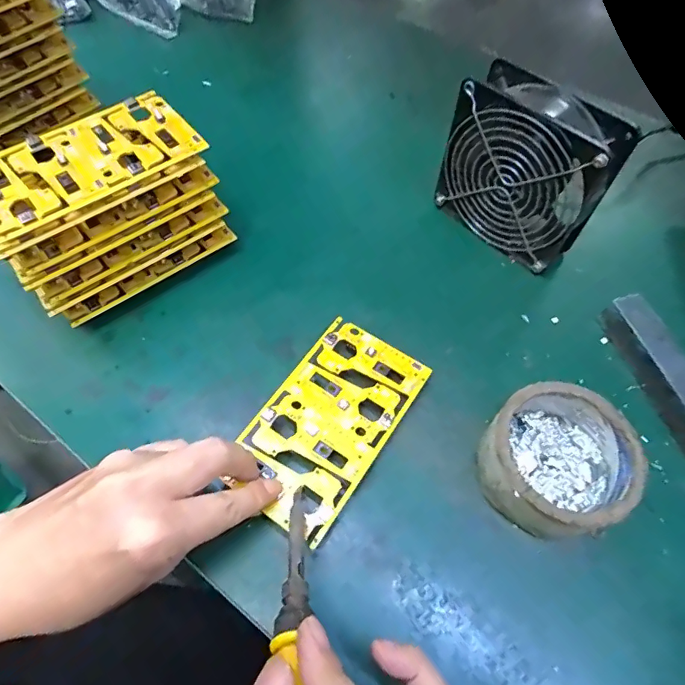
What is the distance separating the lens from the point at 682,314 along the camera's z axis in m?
0.380

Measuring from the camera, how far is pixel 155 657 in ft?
0.993

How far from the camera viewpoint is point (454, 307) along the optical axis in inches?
15.01

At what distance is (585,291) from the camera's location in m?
0.386

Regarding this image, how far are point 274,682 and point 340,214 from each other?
364 millimetres

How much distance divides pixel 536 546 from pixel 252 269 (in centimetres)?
28.9

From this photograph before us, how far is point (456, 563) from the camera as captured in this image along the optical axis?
0.284 meters

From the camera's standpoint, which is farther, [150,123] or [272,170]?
[272,170]

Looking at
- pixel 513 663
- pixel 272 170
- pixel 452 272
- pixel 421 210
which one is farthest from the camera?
pixel 272 170

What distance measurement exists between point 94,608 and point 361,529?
148 mm

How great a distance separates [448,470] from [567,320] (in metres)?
0.160

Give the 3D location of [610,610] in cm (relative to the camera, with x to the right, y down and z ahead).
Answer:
(15.4, 15.4, 27.0)

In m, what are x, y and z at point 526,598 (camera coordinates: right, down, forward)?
(0.107, 0.149, 0.274)

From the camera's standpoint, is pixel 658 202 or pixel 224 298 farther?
pixel 658 202

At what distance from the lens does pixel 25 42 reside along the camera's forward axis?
0.379 meters

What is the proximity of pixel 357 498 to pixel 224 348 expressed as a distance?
148mm

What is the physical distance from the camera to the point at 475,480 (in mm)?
306

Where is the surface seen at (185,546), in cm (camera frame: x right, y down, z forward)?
(-7.3, 9.4, 21.8)

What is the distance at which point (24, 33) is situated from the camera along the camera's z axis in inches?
14.68

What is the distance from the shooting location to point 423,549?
288 mm

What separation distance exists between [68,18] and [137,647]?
2.229 feet

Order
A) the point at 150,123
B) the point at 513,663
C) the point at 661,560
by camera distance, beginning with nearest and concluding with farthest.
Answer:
the point at 513,663 < the point at 661,560 < the point at 150,123
